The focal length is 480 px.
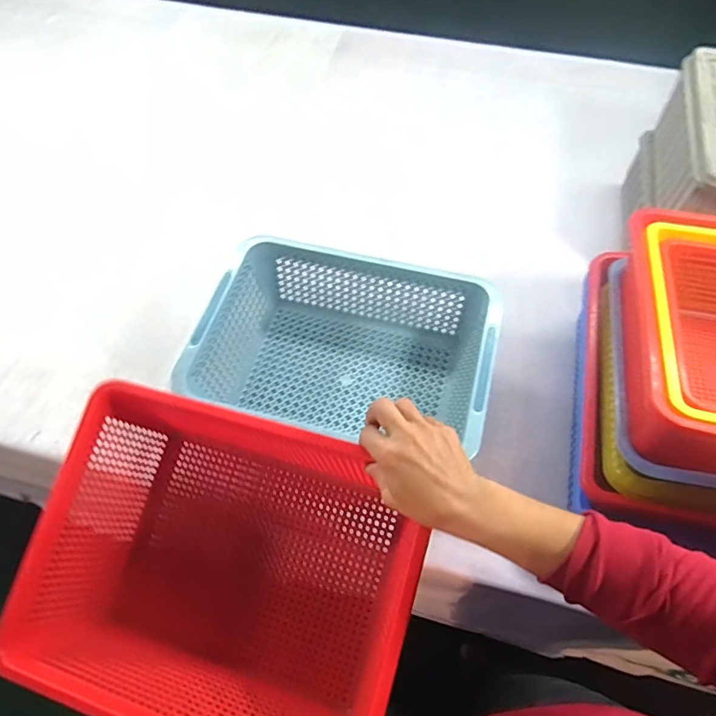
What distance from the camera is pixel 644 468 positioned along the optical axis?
0.488m

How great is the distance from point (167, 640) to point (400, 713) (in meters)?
0.647

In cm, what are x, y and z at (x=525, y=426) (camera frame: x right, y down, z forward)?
(25.6, 11.1, 72.3)

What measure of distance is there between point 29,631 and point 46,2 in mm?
1623

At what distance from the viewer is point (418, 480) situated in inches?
14.41

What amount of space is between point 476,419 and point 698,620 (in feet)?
1.035

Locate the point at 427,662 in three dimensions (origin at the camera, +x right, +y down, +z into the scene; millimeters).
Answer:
(151, 674, 970)

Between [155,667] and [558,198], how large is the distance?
3.513 feet

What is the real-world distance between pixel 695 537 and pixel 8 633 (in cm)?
83.2

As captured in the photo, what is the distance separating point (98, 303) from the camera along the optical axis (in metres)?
0.914

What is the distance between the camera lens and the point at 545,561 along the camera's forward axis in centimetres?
33.0

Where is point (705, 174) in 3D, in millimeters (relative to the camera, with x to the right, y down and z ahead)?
(454, -233, 663)

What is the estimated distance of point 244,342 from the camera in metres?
0.756

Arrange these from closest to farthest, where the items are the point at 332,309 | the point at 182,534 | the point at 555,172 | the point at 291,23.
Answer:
the point at 182,534 → the point at 332,309 → the point at 555,172 → the point at 291,23

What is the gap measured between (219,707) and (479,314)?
0.579 m

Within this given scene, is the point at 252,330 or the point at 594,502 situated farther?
the point at 252,330

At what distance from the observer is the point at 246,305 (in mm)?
751

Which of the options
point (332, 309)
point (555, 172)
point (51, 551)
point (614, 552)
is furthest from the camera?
point (555, 172)

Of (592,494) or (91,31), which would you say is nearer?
(592,494)

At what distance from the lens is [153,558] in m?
0.561

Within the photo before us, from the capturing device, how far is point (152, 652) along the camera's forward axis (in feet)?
1.631

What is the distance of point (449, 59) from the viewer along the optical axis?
125.2cm
